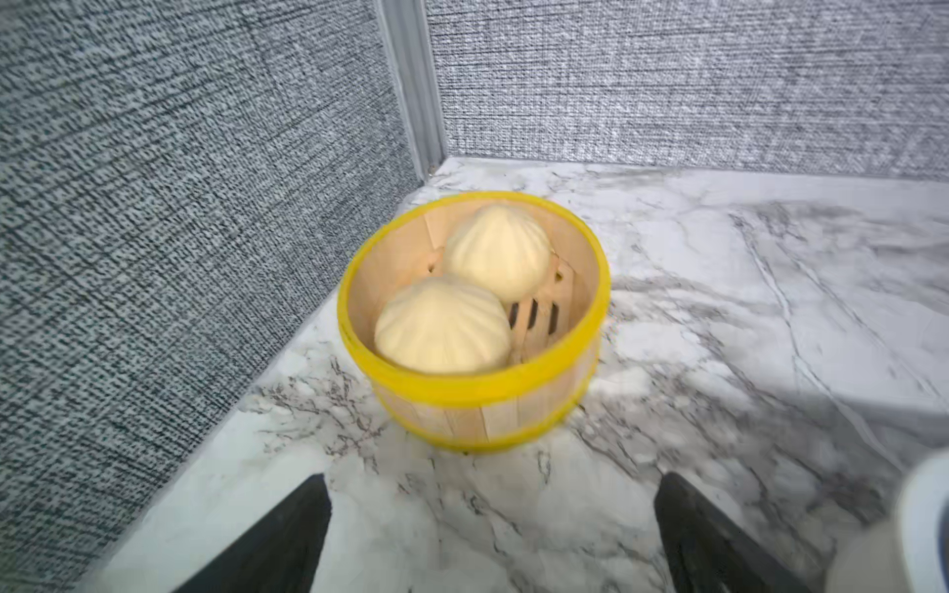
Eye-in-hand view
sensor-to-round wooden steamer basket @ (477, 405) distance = 146 millimetres
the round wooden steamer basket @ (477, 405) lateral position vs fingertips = Left: 2 millimetres
